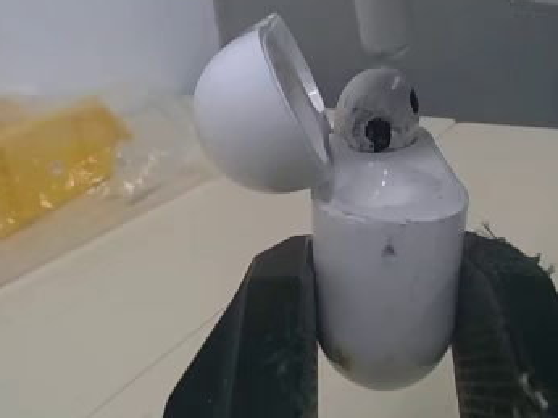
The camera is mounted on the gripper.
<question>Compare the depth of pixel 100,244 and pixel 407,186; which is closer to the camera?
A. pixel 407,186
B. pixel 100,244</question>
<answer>A</answer>
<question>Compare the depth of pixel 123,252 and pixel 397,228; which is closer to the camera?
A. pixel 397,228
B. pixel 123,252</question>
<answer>A</answer>
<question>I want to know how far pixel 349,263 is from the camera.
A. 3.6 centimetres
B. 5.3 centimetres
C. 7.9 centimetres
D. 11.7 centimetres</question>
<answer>C</answer>
